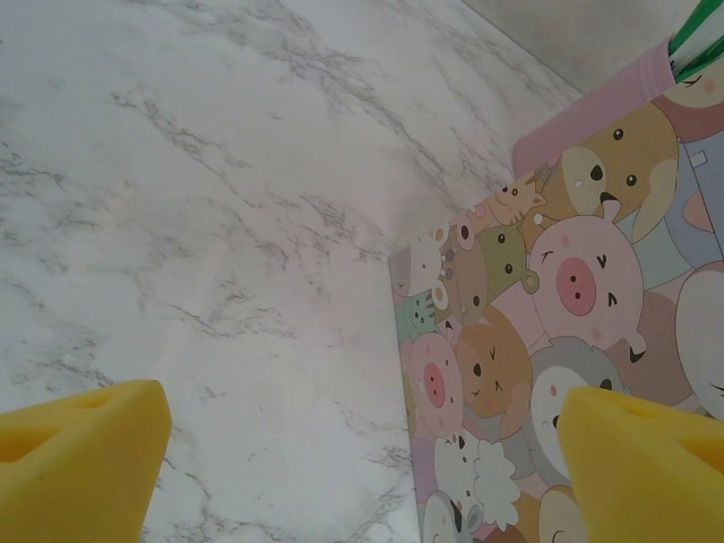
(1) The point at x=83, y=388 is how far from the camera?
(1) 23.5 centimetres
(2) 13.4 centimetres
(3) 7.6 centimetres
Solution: 1
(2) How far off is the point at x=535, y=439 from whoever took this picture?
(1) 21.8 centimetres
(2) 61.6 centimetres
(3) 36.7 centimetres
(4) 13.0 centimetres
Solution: 1
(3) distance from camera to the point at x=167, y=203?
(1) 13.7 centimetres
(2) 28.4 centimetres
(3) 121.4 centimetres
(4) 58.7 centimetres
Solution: 2
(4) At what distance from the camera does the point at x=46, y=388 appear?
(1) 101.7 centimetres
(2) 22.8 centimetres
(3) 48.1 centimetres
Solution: 2
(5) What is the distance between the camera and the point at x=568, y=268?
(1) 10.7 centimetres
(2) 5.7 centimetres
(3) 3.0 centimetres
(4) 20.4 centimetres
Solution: 4
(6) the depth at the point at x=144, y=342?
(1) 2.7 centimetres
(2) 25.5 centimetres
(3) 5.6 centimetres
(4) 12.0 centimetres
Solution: 2
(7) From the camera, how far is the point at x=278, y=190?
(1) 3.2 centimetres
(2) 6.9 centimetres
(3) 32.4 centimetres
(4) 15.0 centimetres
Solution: 3
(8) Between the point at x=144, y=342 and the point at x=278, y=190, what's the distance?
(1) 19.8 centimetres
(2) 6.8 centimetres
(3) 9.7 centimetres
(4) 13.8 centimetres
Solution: 4
